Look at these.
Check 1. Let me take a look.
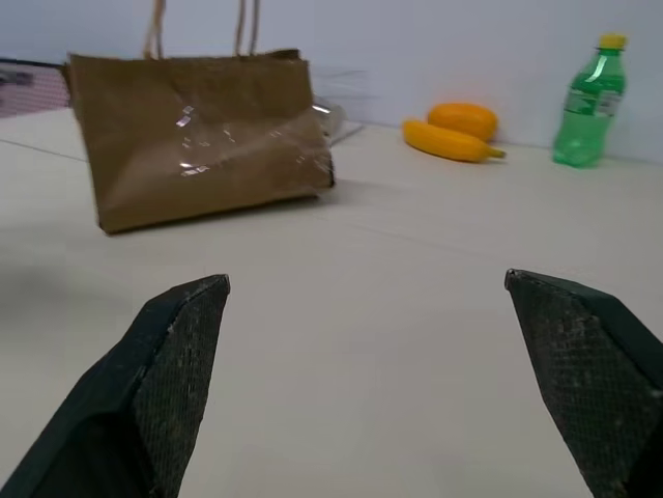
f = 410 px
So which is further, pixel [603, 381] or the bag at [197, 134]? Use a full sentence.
Comparing pixel [603, 381] with the bag at [197, 134], the object at greater depth is the bag at [197, 134].
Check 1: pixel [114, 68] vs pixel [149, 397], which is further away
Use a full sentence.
Between pixel [114, 68] and pixel [149, 397], the object deeper in the scene is pixel [114, 68].
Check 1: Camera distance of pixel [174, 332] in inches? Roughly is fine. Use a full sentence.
Measured from the camera, pixel [174, 332] is 3 inches away.
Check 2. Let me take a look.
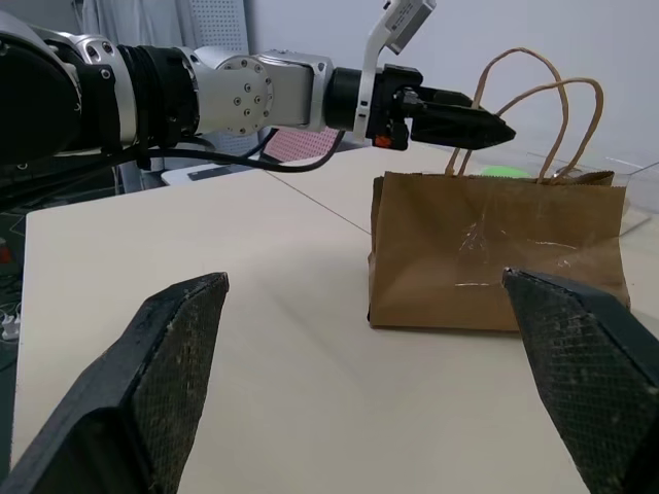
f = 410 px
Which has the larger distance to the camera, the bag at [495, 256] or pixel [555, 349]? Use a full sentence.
Of the bag at [495, 256] and pixel [555, 349], the camera is farther from the bag at [495, 256].
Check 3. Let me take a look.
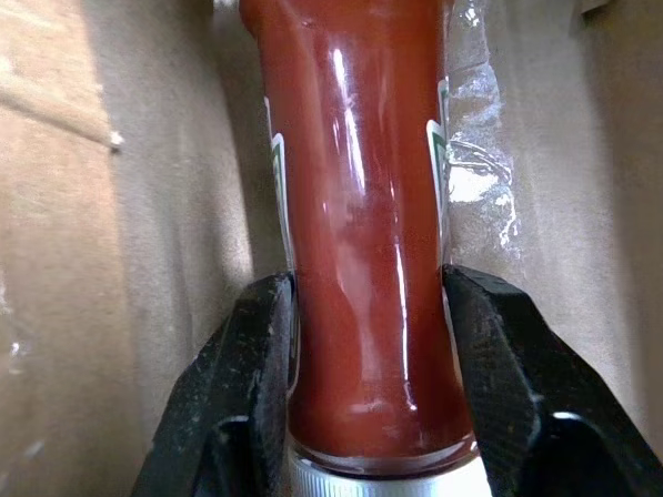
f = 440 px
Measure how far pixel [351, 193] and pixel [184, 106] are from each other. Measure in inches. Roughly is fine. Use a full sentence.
The distance separating pixel [351, 193] and pixel [184, 106] is roughly 2 inches.
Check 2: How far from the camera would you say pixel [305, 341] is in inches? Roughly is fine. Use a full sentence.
Pixel [305, 341] appears at a camera distance of 14 inches.
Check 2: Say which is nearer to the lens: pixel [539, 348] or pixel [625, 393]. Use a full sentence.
Of pixel [539, 348] and pixel [625, 393], the one in front from the camera's view is pixel [625, 393].
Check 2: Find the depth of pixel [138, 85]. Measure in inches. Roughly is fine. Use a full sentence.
The depth at pixel [138, 85] is 10 inches.
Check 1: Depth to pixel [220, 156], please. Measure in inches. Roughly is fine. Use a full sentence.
From the look of it, pixel [220, 156] is 14 inches from the camera.
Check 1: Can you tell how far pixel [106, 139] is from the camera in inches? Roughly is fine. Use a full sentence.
Pixel [106, 139] appears at a camera distance of 13 inches.
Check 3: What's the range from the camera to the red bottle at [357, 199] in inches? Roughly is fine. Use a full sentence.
The distance between the lens and the red bottle at [357, 199] is 4 inches.
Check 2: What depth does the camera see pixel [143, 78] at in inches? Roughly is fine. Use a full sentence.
Pixel [143, 78] sits 10 inches from the camera.
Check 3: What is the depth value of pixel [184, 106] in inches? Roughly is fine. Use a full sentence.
The camera's distance to pixel [184, 106] comes out to 5 inches.
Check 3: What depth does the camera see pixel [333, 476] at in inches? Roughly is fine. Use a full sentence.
The distance between the lens and pixel [333, 476] is 4 inches.
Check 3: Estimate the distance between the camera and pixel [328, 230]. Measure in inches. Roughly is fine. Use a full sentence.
The range from the camera to pixel [328, 230] is 4 inches.
